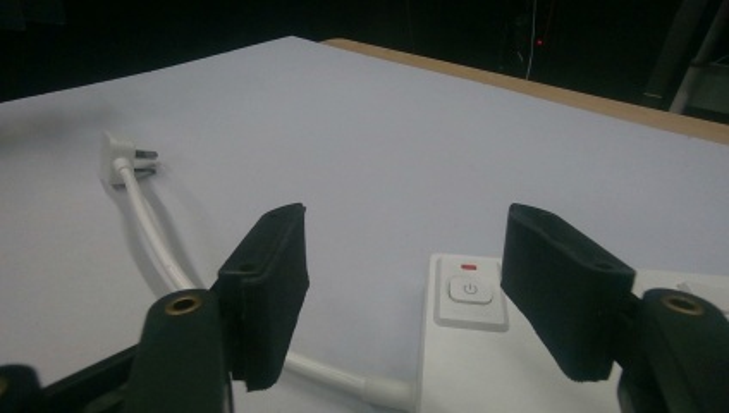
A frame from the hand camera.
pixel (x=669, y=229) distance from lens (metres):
0.220
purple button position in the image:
not in this picture
